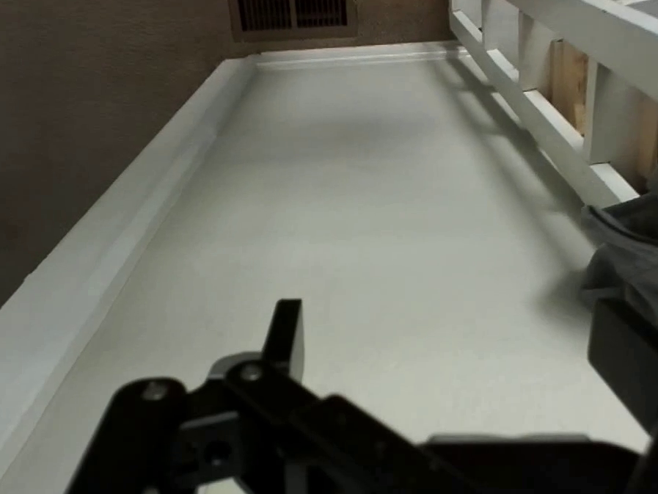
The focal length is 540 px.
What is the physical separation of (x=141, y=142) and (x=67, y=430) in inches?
43.97

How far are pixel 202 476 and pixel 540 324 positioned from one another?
336 millimetres

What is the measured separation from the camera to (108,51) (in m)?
1.26

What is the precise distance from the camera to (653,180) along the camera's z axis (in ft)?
1.11

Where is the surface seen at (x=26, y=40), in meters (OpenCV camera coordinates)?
(-0.687, -0.472, 1.258)

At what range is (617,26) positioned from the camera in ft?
1.37

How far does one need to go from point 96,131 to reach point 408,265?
112.4cm

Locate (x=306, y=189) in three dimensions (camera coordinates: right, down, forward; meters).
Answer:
(-0.025, -0.067, 0.635)

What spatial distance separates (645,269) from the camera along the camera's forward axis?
0.35 metres

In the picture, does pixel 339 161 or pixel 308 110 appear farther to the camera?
pixel 308 110

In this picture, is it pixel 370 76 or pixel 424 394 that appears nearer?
pixel 424 394

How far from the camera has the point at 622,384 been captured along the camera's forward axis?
140mm

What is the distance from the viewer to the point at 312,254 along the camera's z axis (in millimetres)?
504

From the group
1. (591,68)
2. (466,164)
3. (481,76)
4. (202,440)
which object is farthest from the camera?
(481,76)

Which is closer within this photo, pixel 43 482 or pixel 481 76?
pixel 43 482

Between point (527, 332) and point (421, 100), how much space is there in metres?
0.59

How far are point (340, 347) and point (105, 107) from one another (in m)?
1.15

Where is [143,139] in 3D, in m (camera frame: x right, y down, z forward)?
(-0.459, -0.266, 1.357)

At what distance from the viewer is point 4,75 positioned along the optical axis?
4.236 feet

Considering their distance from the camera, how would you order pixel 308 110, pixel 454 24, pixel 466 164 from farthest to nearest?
1. pixel 454 24
2. pixel 308 110
3. pixel 466 164

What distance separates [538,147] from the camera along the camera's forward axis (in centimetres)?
68.4

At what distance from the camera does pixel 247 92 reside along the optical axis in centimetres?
105.0

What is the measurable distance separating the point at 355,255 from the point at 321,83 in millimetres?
641
